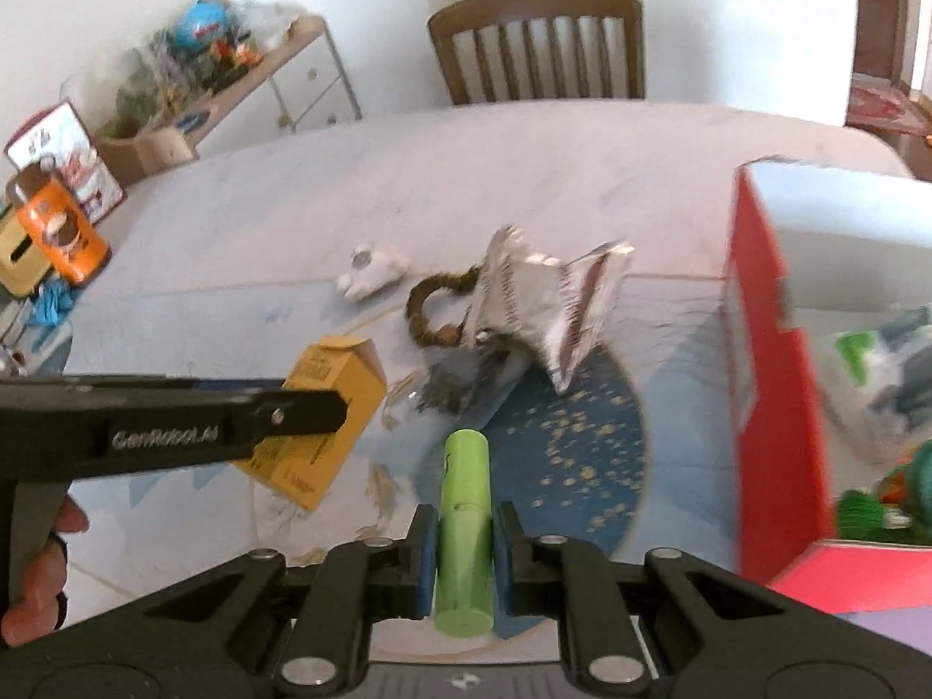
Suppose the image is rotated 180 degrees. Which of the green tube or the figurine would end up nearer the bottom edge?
the figurine
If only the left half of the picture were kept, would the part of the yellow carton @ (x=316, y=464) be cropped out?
no
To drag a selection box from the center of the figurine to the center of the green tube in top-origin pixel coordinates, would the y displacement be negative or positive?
positive
